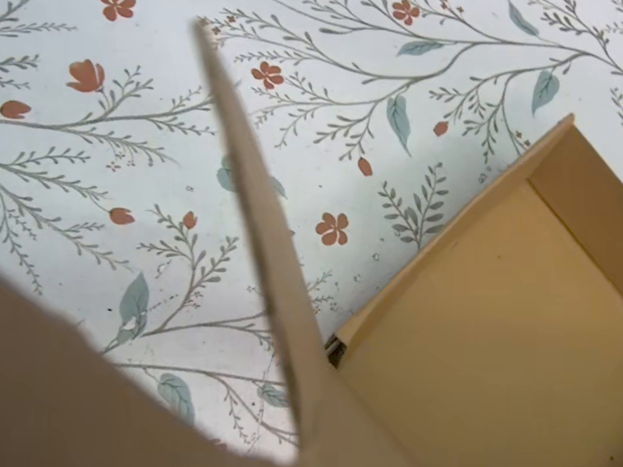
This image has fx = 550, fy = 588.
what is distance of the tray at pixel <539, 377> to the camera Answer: approximately 24.5 centimetres
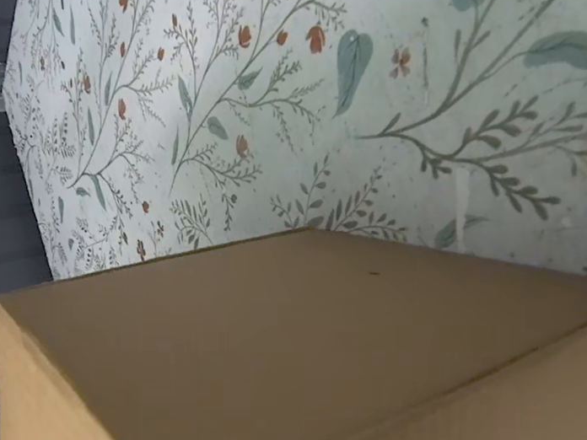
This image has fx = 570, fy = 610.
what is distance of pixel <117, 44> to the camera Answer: approximately 43.7 centimetres
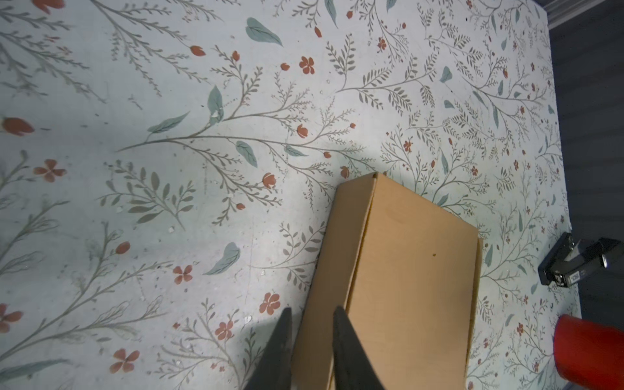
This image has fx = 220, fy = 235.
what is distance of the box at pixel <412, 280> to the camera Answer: approximately 16.6 centimetres
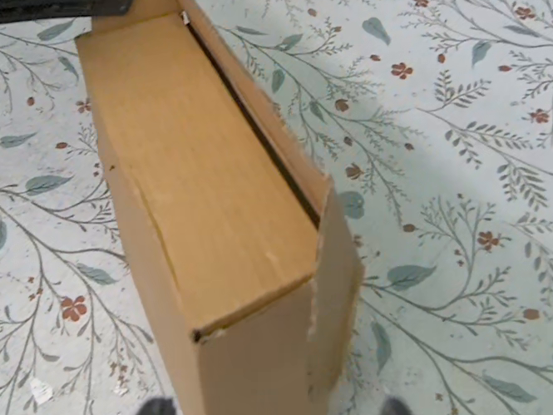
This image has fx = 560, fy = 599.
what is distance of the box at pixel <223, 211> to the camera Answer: approximately 19.0 centimetres
